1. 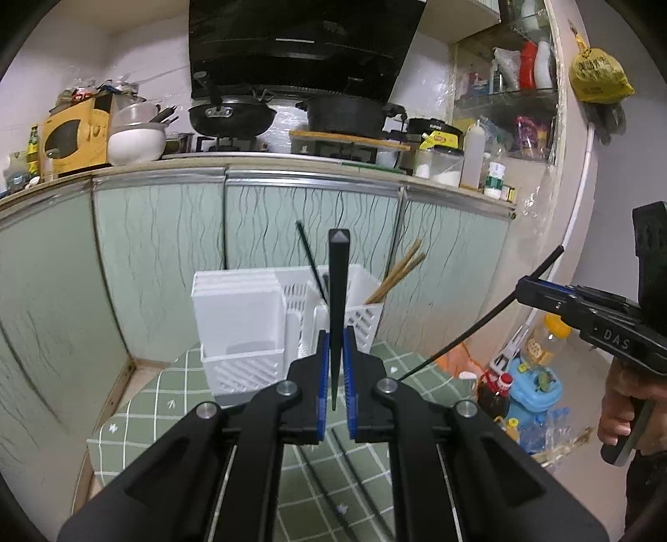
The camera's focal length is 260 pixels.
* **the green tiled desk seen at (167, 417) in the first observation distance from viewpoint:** 271 mm
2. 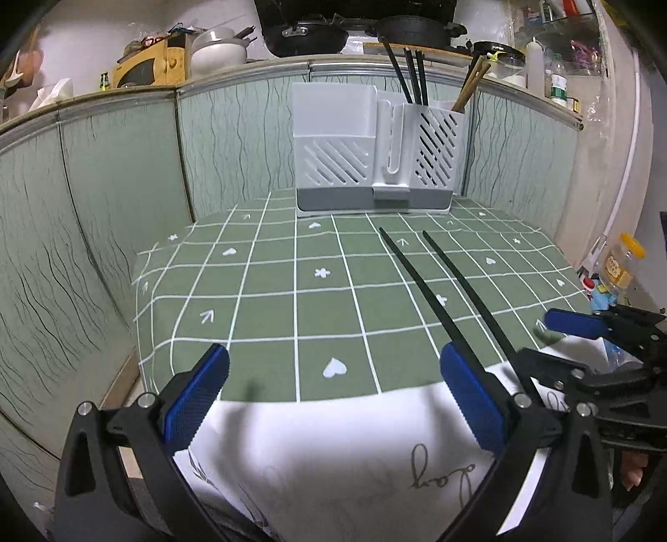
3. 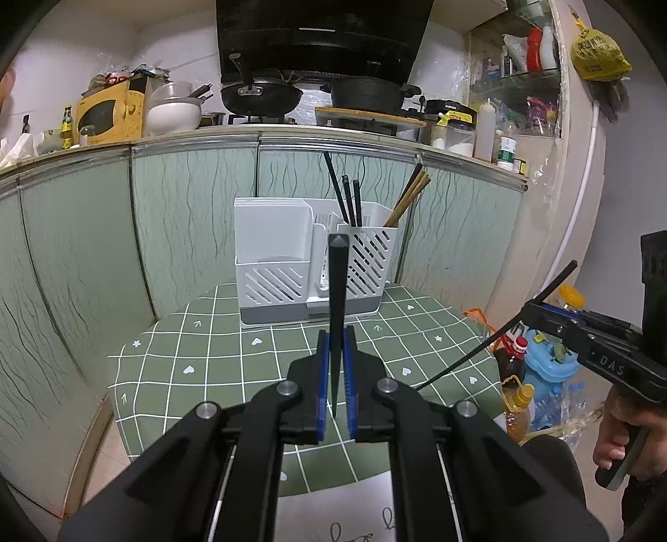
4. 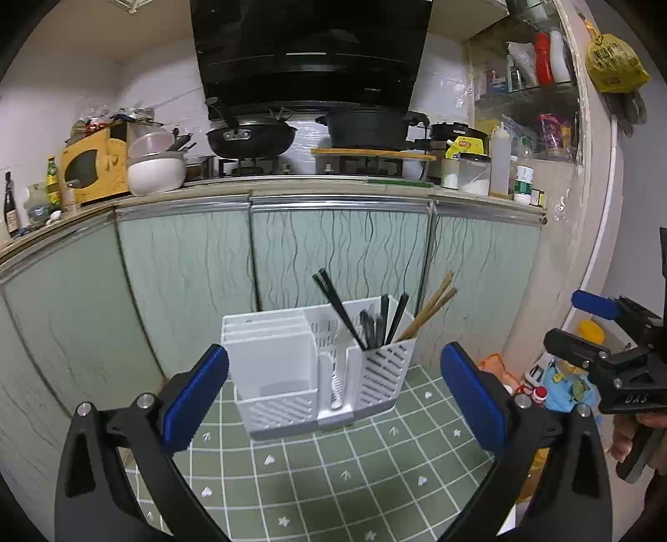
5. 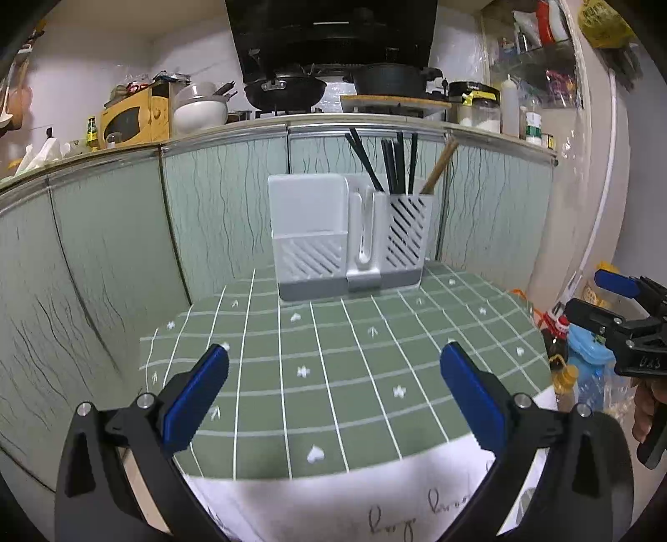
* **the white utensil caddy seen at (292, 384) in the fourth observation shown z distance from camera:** 303 mm
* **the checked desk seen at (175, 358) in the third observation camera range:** 295 mm
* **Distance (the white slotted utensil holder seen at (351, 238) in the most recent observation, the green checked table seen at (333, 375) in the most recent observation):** 192 mm
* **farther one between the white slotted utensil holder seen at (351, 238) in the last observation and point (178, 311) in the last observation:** Point (178, 311) in the last observation
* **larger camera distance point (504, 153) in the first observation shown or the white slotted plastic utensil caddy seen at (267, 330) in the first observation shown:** Point (504, 153) in the first observation shown
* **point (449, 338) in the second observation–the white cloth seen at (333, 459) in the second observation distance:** 120 mm
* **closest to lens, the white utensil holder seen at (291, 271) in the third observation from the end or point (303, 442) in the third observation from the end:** Point (303, 442) in the third observation from the end
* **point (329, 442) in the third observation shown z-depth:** 233 mm
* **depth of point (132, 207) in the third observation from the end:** 641 mm
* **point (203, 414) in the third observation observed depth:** 63 mm
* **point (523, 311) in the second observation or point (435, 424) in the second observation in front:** Point (435, 424) in the second observation
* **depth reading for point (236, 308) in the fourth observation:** 689 mm
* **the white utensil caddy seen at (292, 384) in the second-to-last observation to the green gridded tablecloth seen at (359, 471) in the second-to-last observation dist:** 163 mm
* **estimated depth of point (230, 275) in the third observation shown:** 788 mm
